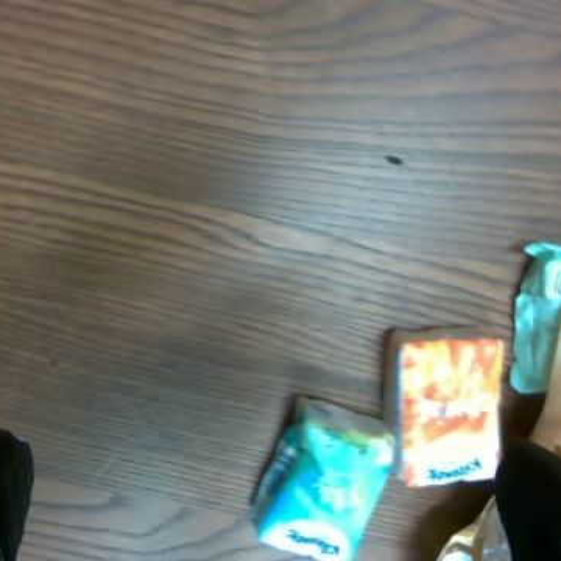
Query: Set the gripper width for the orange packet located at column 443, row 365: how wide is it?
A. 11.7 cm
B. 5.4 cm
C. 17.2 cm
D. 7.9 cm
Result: B. 5.4 cm
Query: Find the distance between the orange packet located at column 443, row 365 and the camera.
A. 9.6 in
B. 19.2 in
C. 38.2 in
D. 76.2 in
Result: A. 9.6 in
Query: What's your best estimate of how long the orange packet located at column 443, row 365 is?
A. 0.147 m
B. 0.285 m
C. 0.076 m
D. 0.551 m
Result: C. 0.076 m
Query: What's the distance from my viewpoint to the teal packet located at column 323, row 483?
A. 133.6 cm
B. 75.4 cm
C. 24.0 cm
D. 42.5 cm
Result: C. 24.0 cm
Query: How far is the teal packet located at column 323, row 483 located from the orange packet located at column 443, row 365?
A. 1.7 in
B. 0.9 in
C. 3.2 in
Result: C. 3.2 in
